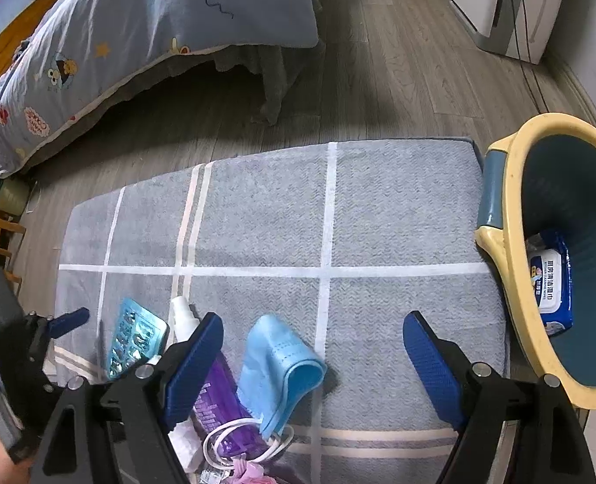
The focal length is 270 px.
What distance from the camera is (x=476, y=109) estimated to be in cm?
43.7

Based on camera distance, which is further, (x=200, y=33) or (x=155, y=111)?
(x=155, y=111)

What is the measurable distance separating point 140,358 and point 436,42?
912 mm

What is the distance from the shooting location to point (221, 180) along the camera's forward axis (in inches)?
9.12

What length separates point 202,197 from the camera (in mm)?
232

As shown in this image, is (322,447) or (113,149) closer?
(322,447)

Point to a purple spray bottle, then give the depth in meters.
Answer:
(214, 396), 0.154 meters

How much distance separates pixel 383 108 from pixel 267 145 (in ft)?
0.825

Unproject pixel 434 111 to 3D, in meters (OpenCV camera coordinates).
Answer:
(0.278, -0.275, 0.458)

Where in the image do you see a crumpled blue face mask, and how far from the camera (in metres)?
(280, 366), 0.134 metres

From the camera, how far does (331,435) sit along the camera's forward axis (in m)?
0.150

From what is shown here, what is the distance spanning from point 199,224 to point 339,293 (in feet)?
0.438

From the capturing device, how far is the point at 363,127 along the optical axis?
48.2cm

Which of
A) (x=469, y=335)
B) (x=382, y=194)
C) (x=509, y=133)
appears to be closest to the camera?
(x=469, y=335)

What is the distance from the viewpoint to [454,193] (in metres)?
0.173

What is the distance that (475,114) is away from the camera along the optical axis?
1.424ft

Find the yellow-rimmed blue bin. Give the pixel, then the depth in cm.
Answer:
(513, 224), 12.6 cm

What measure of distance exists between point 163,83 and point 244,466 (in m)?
1.021

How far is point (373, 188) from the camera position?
7.56 inches

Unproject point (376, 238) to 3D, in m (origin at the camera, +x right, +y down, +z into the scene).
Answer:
(0.054, -0.002, 0.181)
